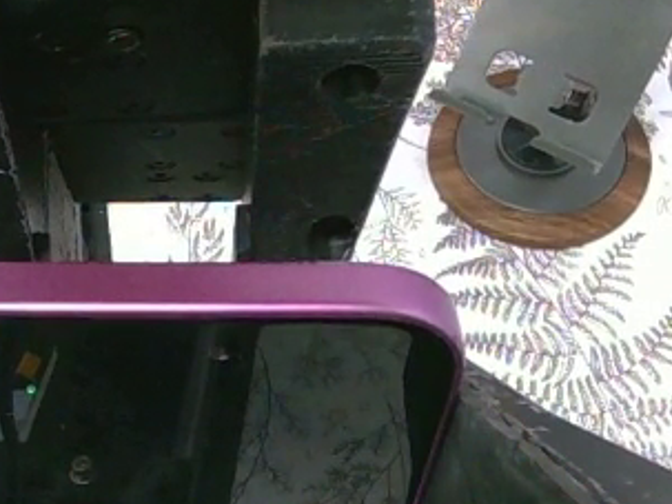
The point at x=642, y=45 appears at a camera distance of 36.7 centimetres.
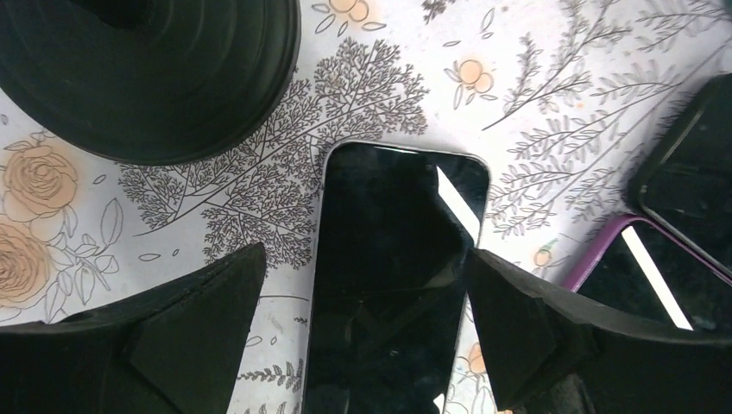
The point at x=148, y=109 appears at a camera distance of 13.5 centimetres.
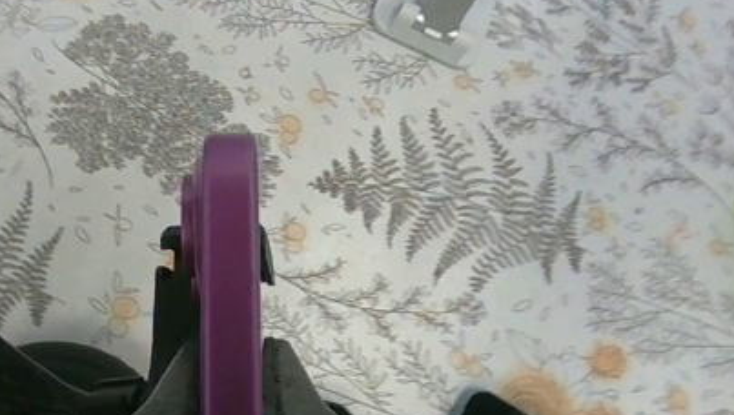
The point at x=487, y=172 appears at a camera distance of 45.6 centimetres.
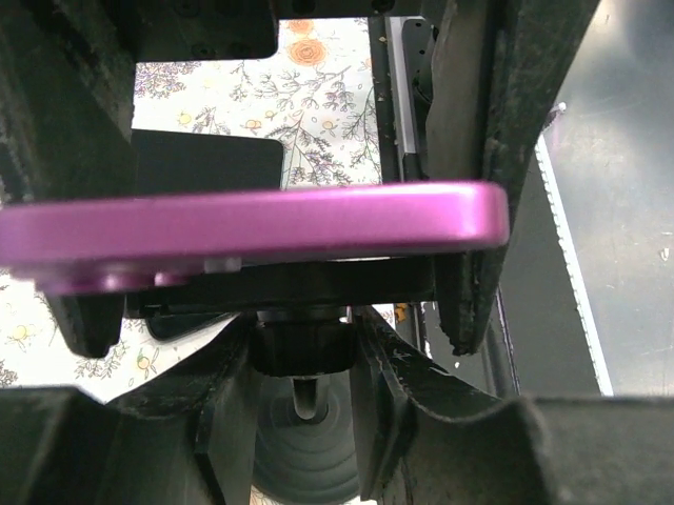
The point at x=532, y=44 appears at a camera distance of 6.6 centimetres.
